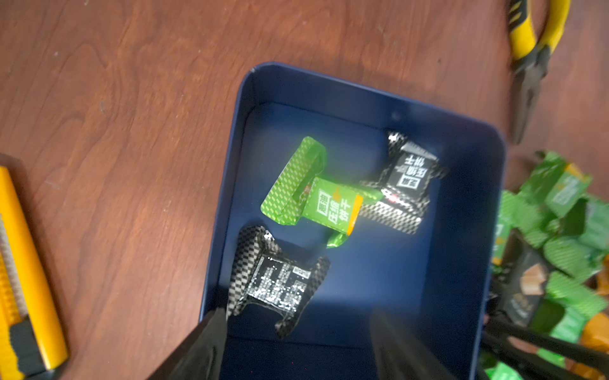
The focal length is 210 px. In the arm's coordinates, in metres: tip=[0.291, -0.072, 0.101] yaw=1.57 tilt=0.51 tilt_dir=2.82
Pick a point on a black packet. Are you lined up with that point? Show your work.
Black packet: at (271, 281)
Going straight down, the gripper lands at: (285, 265)
Error right in the image ≈ -0.010 m
Error up in the image ≈ -0.011 m
Image right, in the arm's axes = (cos(yaw), sin(yaw)) = (cos(1.57), sin(1.57)) = (0.001, 1.000)
Image up, in the arm's axes = (-sin(yaw), cos(yaw)) = (-1.000, 0.001)
Move = error right × image right + error up × image up = -0.010 × (0.001, 1.000) + (-0.011) × (-1.000, 0.001) = (0.011, -0.010) m
New position = tip + move = (0.291, -0.072) + (0.011, -0.010) = (0.302, -0.082) m
Length of the move = √(0.011² + (-0.010)²) = 0.015 m
Lined up (within 0.02 m)? 0.015 < 0.02, so yes
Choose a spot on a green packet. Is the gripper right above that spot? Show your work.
Green packet: at (303, 194)
Going straight down, the gripper lands at: (285, 265)
Error right in the image ≈ 0.015 m
Error up in the image ≈ 0.051 m
Image right, in the arm's axes = (cos(yaw), sin(yaw)) = (cos(1.57), sin(1.57)) = (0.001, 1.000)
Image up, in the arm's axes = (-sin(yaw), cos(yaw)) = (-1.000, 0.001)
Move = error right × image right + error up × image up = 0.015 × (0.001, 1.000) + 0.051 × (-1.000, 0.001) = (-0.051, 0.015) m
New position = tip + move = (0.291, -0.072) + (-0.051, 0.015) = (0.240, -0.057) m
Length of the move = √((-0.051)² + 0.015²) = 0.053 m
Lined up (within 0.02 m)? 0.053 ≥ 0.02, so no
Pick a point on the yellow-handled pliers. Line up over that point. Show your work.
Yellow-handled pliers: at (531, 52)
Going straight down, the gripper lands at: (285, 265)
Error right in the image ≈ 0.240 m
Error up in the image ≈ 0.181 m
Image right, in the arm's axes = (cos(yaw), sin(yaw)) = (cos(1.57), sin(1.57)) = (0.001, 1.000)
Image up, in the arm's axes = (-sin(yaw), cos(yaw)) = (-1.000, 0.001)
Move = error right × image right + error up × image up = 0.240 × (0.001, 1.000) + 0.181 × (-1.000, 0.001) = (-0.181, 0.240) m
New position = tip + move = (0.291, -0.072) + (-0.181, 0.240) = (0.110, 0.168) m
Length of the move = √((-0.181)² + 0.240²) = 0.301 m
Lined up before the move (within 0.02 m)? 0.301 ≥ 0.02, so no
